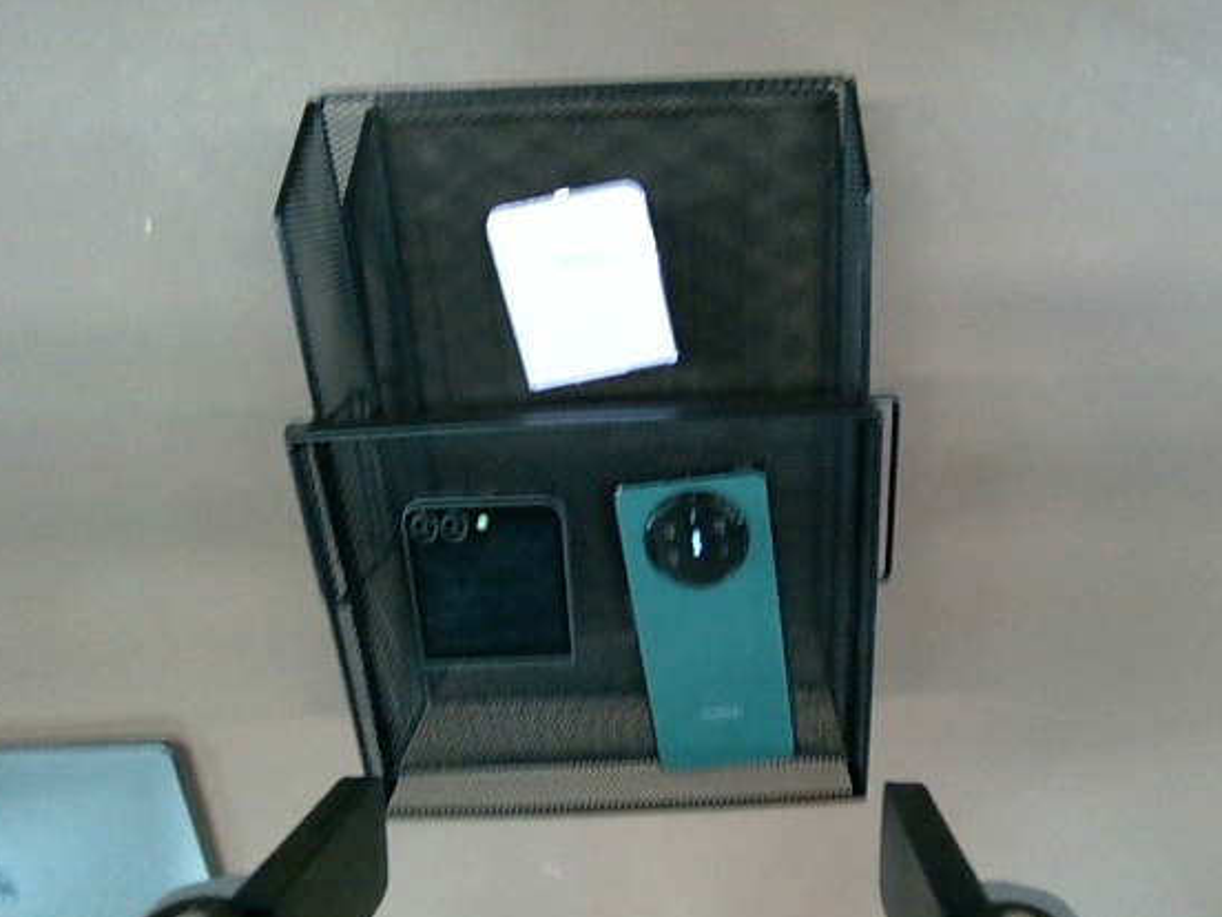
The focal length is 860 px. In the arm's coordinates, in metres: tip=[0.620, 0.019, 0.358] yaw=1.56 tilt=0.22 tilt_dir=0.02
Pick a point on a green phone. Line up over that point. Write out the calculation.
Green phone: at (709, 619)
Going straight down, the gripper lands at: (664, 456)
Gap right in the picture: about 0.019 m
Gap up in the picture: about -0.074 m
Picture right, in the arm's axes = (cos(yaw), sin(yaw)) = (cos(1.56), sin(1.56)) = (0.011, 1.000)
Picture up, in the arm's axes = (-sin(yaw), cos(yaw)) = (-1.000, 0.011)
Move = gap right * picture right + gap up * picture up = 0.019 * (0.011, 1.000) + (-0.074) * (-1.000, 0.011) = (0.074, 0.018) m
Target = tip + move = (0.620, 0.019) + (0.074, 0.018) = (0.694, 0.037) m
Distance to move = sqrt(0.074^2 + 0.018^2) = 0.076 m
Lined up before the move (within 0.02 m)? 0.076 >= 0.02, so no
